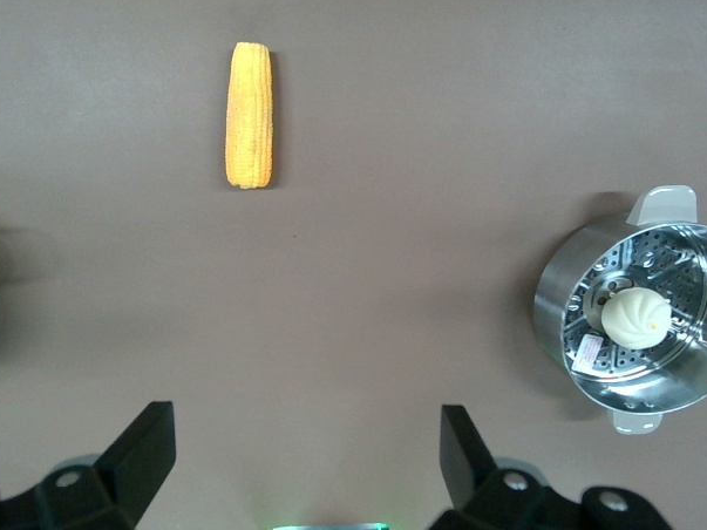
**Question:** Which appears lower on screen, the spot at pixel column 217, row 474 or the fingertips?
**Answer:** the spot at pixel column 217, row 474

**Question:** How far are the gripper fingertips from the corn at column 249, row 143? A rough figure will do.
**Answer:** ~38 cm

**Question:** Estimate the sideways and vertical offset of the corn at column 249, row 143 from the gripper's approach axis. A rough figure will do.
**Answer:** left: 9 cm, up: 14 cm

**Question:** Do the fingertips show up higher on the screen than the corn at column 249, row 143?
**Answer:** no

